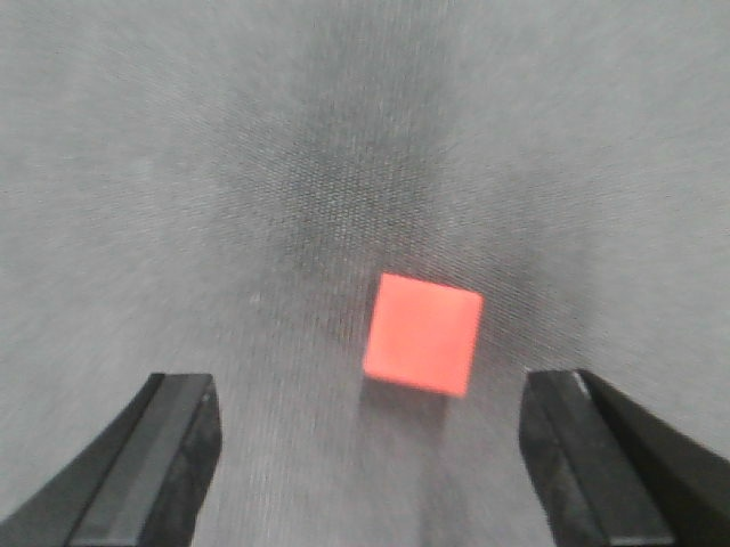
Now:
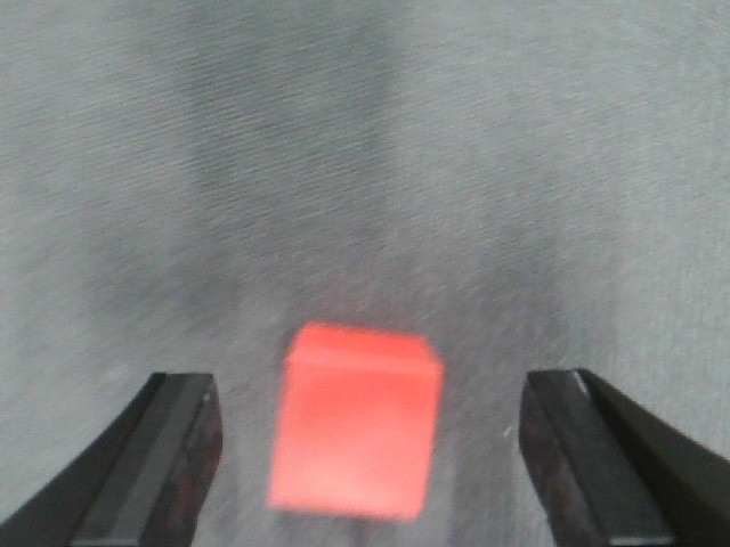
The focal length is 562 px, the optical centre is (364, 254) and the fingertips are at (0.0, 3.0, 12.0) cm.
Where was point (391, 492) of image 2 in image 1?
[443, 379]
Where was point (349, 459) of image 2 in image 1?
[417, 353]
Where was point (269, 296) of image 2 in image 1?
[364, 256]
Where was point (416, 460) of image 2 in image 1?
[462, 360]
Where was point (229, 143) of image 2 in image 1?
[343, 152]
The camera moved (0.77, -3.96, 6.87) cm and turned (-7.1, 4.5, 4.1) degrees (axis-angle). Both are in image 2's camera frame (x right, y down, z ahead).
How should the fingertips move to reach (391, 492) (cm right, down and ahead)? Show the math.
Same point in image 1: (443, 379)
Lens distortion: small
With the camera's turn undone = (443, 379) rotated by (7.1, -4.5, -4.1) degrees = (403, 303)
Disparity in y = 303 − 492 = -189 px
Pixels from centre = 303 − 254 = 49 px
Depth = (focal length × move down − pixels from centre × move ahead) ÷ disparity = (562 × (-3.96) − 49 × 6.87) ÷ (-189) = (-2225.52 − 336.63) ÷ (-189) = -2562.15 ÷ (-189) = 13.6 cm
Right of the camera = (x − centre x) × depth ÷ focal length = (391 − 364) × 13.6 ÷ 562 = 0.7 cm
Down from the camera = (y − centre y) × depth ÷ focal length = (492 − 254) × 13.6 ÷ 562 = 5.8 cm
From the fingertips = (right, down, depth) − fingertips = (0.7, 5.8, 13.6) − (0.0, 3.0, 12.0) = (0.7, 2.8, 1.6) cm
Is that point where the fingertips would close? no
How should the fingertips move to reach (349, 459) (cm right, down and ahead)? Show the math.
Same point in image 1: (417, 353)
Lens distortion: small
With the camera's turn undone = (417, 353) rotated by (7.1, -4.5, -4.1) degrees = (377, 280)
Disparity in y = 280 − 459 = -179 px
Pixels from centre = 280 − 254 = 26 px
Depth = (focal length × move down − pixels from centre × move ahead) ÷ disparity = (562 × (-3.96) − 26 × 6.87) ÷ (-179) = (-2225.52 − 178.62) ÷ (-179) = -2404.14 ÷ (-179) = 13.4 cm
Right of the camera = (x − centre x) × depth ÷ focal length = (349 − 364) × 13.4 ÷ 562 = -0.4 cm
Down from the camera = (y − centre y) × depth ÷ focal length = (459 − 254) × 13.4 ÷ 562 = 4.9 cm
From the fingertips = (right, down, depth) − fingertips = (-0.4, 4.9, 13.4) − (0.0, 3.0, 12.0) = (-0.4, 1.9, 1.4) cm
Is that point where the fingertips would close? no
